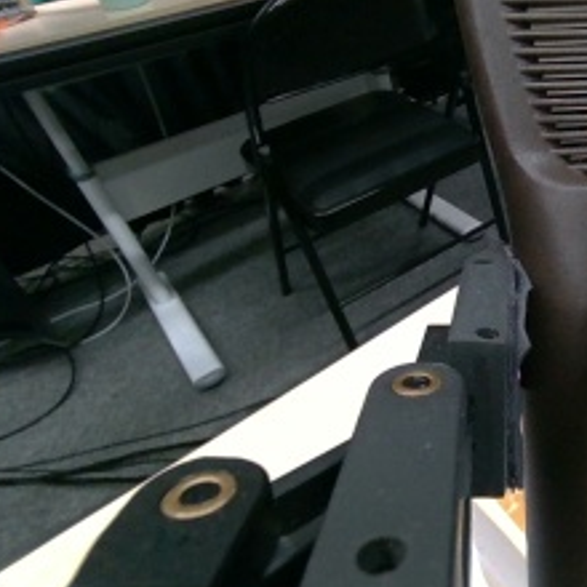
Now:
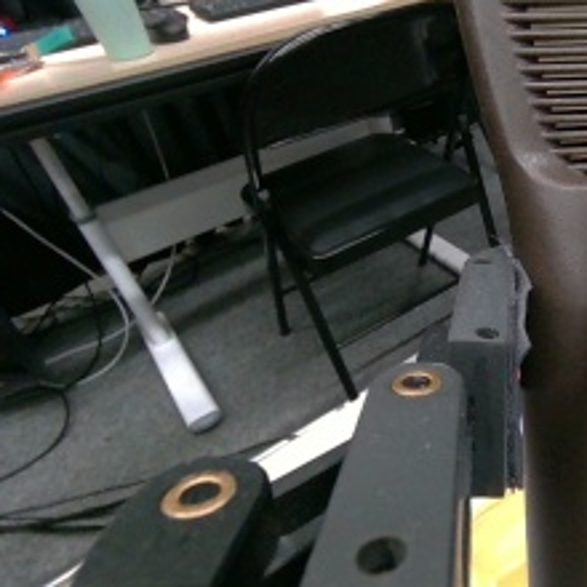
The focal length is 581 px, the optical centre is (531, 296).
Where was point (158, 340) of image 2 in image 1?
[160, 299]
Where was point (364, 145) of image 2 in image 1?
[363, 102]
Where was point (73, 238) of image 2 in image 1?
[72, 196]
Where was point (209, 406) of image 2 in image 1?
[213, 364]
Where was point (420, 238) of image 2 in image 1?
[420, 199]
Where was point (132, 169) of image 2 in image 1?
[127, 127]
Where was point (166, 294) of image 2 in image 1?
[167, 254]
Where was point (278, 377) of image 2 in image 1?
[281, 336]
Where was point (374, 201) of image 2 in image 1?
[375, 159]
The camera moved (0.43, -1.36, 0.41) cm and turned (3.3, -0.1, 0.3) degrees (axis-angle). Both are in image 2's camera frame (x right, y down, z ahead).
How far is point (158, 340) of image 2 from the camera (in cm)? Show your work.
Same point in image 1: (160, 299)
Lens distortion: small
Corrected for the turn = (160, 299) rotated by (-3.3, 0.1, -0.3) degrees = (161, 334)
Shift in y = 334 - 340 = -6 px, too small to triangulate
Estimated depth ≈ 144.2 cm
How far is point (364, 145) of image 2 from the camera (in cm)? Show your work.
Same point in image 1: (363, 102)
Lens distortion: small
Corrected for the turn = (363, 102) rotated by (-3.3, 0.1, -0.3) degrees = (366, 139)
Shift in y = 139 - 145 = -6 px, too small to triangulate
Estimated depth ≈ 135.1 cm
